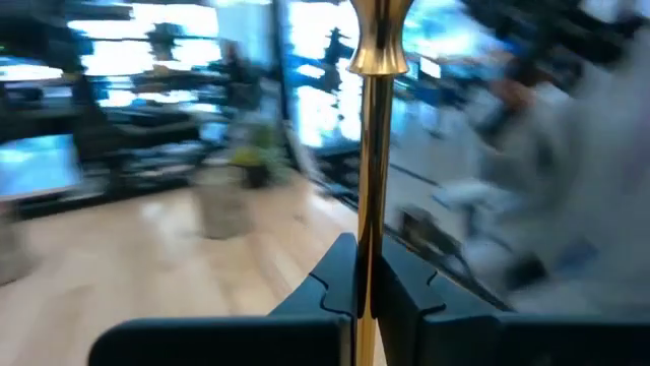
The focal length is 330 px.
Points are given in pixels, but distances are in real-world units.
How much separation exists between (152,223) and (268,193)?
21.4cm

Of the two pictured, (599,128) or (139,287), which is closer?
(139,287)

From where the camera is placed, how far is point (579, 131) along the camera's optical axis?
0.66 metres

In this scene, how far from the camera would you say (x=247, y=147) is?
0.73 m

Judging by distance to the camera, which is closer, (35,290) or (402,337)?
(402,337)

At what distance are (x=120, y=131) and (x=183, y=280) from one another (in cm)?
39.0

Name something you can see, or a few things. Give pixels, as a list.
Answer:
- gold stem (379, 153)

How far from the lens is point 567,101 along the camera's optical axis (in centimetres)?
67.3

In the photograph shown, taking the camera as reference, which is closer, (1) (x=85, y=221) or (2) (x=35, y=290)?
(2) (x=35, y=290)

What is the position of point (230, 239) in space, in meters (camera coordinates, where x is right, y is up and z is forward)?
(-0.148, -0.080, 0.498)

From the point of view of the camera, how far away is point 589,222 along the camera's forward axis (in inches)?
25.23

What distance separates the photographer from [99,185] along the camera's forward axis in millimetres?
646

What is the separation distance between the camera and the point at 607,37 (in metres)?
0.58

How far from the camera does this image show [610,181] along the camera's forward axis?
23.75 inches

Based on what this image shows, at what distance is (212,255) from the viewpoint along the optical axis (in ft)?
1.50

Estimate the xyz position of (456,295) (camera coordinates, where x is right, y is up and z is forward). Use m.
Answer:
(0.025, -0.021, 0.065)

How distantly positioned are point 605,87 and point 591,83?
2.7 cm

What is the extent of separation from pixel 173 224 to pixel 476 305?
57.3cm
